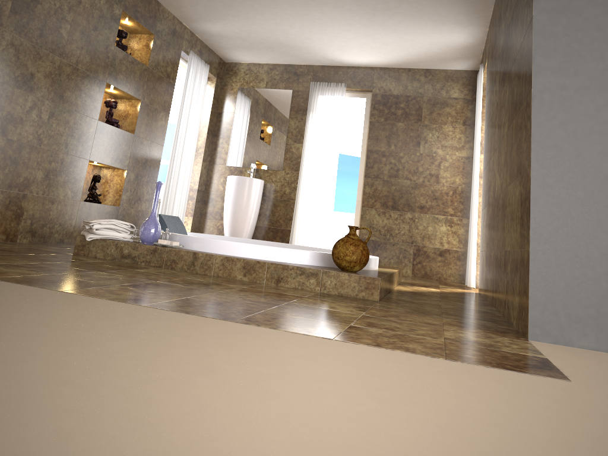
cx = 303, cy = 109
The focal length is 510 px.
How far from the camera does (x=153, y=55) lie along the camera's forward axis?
211 inches

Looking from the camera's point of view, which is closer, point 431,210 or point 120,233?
point 120,233

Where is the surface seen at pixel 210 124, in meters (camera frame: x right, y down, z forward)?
(-1.23, 0.20, 6.77)

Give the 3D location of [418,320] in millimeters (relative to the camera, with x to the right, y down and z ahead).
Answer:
(500, 918, 2233)

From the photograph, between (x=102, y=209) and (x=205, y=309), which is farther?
(x=102, y=209)

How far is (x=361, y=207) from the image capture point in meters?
6.28

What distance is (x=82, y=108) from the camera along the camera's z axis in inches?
172

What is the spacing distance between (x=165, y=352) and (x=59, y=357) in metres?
0.23

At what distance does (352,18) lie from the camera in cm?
523

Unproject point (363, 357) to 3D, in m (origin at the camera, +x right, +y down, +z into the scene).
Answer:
(0.16, 0.67, 1.39)

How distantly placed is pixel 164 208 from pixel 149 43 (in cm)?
180

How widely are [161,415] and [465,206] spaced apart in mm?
5517

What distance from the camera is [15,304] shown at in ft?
4.95

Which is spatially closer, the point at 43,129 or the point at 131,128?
the point at 43,129

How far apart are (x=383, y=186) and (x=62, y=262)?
4052mm

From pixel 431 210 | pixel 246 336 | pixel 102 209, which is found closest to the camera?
pixel 246 336

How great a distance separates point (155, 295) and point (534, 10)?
210cm

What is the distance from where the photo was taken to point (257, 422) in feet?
2.69

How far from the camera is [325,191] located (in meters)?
6.28

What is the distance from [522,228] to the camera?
7.76 ft

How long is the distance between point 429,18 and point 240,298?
360 centimetres

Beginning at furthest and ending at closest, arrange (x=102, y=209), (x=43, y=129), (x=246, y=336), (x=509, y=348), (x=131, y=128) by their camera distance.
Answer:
(x=131, y=128) > (x=102, y=209) > (x=43, y=129) > (x=509, y=348) > (x=246, y=336)

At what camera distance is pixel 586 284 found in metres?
2.08
